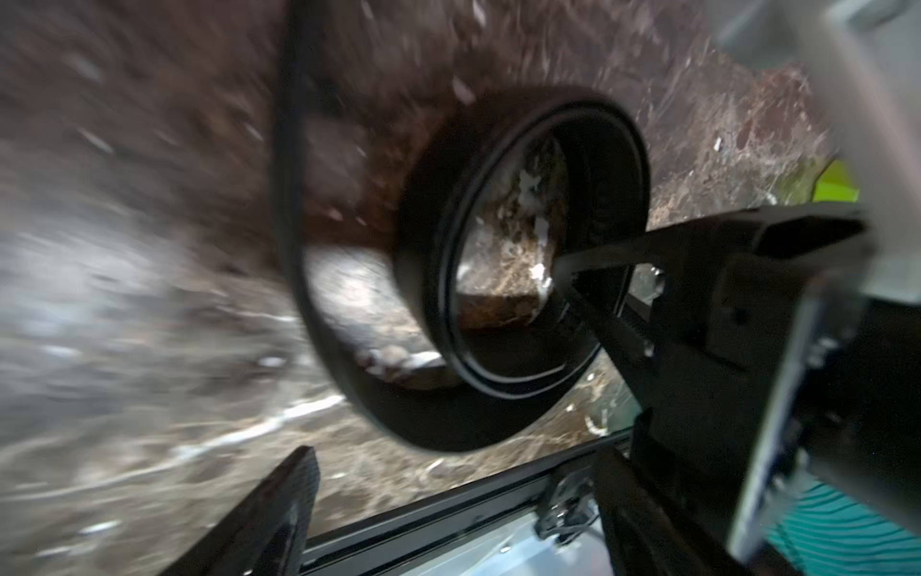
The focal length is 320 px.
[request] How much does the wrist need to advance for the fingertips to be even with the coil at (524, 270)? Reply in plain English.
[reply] Counting only the direction the gripper points, the coil at (524, 270) is ahead of the jaw tips by 79 millimeters.
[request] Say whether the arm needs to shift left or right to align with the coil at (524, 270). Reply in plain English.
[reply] Relative to the end effector, the coil at (524, 270) falls on the right.
